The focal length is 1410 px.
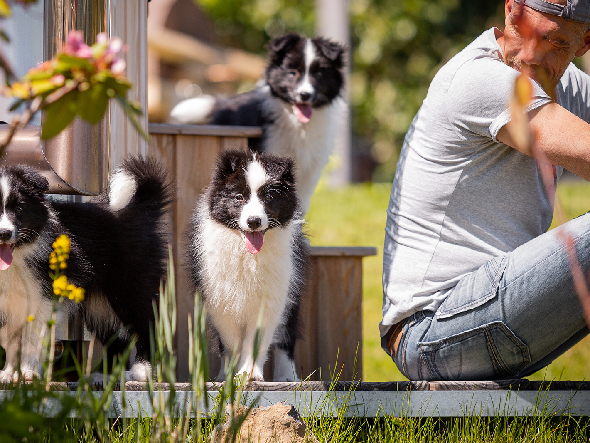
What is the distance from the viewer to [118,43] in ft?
9.90

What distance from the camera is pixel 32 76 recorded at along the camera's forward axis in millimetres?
2993

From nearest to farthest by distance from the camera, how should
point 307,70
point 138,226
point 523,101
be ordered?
point 523,101
point 138,226
point 307,70

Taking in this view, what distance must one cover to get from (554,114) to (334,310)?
2392mm

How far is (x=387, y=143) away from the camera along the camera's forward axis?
26.8 meters

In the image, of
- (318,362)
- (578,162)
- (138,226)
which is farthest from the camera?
(318,362)

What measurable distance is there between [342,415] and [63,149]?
1469mm

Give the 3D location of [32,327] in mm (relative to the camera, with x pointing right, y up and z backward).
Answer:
(-972, -392, -5181)

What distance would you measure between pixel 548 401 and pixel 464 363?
0.33 meters

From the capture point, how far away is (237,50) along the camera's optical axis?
2824 centimetres

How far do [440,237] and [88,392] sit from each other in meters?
1.83

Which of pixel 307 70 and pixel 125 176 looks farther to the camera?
pixel 307 70

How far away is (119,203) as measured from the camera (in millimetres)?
5597

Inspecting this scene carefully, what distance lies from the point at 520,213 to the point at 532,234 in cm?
16

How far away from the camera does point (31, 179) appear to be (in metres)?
5.27

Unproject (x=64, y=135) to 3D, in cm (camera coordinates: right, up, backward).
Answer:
(-87, 33, -531)

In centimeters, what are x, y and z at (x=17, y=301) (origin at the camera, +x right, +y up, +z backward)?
(-104, -30, -523)

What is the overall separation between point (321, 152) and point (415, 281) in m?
3.18

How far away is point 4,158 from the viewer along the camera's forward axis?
18.2 ft

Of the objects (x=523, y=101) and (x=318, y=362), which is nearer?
(x=523, y=101)

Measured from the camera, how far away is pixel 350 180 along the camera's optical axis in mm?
20749

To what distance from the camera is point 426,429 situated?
5069mm

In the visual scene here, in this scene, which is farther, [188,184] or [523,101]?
[188,184]
